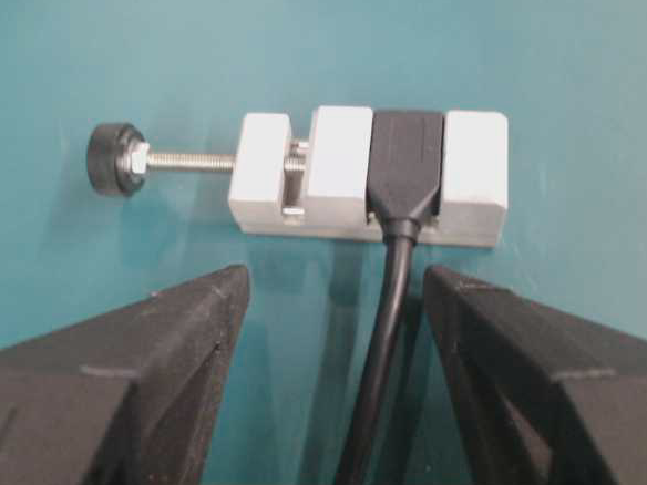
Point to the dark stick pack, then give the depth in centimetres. I can't see the dark stick pack here.
Find the black knob. Give the pixel, then the depth in centimetres. (x=114, y=161), 15 centimetres
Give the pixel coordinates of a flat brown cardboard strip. The camera can't see the flat brown cardboard strip from here.
In the actual world, the spot at (x=62, y=310) is how far from the spot at (x=3, y=86)? In centimetres, please. No need to be exact. About 7 centimetres.
